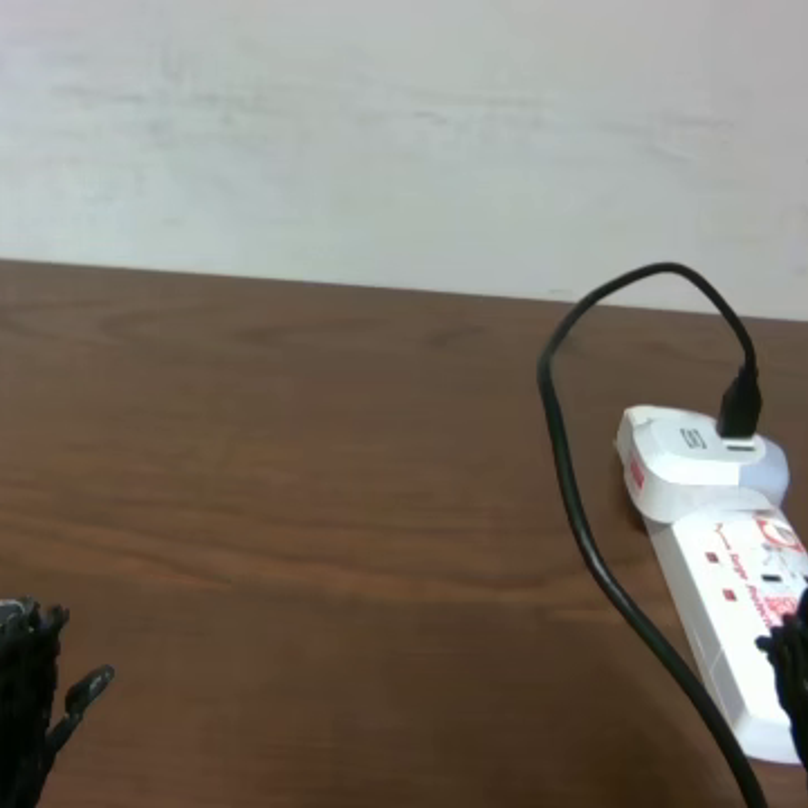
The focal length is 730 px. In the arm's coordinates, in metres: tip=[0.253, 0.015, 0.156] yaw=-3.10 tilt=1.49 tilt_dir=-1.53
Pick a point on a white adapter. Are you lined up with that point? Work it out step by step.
White adapter: at (708, 483)
Going straight down, the gripper lands: below the picture
Gap right in the picture ≈ 0.141 m
Gap up in the picture ≈ 0.204 m
Picture right, in the arm's axes = (cos(yaw), sin(yaw)) = (cos(-3.10), sin(-3.10)) = (-0.999, -0.042)
Picture up, in the arm's axes = (-sin(yaw), cos(yaw)) = (0.042, -0.999)
Move = gap right · picture right + gap up · picture up = 0.141 · (-0.999, -0.042) + 0.204 · (0.042, -0.999) = (-0.132, -0.210) m
Goal = tip + move = (0.253, 0.015) + (-0.132, -0.210) = (0.121, -0.195) m
Length of the move = √((-0.132)² + (-0.210)²) = 0.248 m
Lined up (within 0.02 m)? 0.248 ≥ 0.02, so no
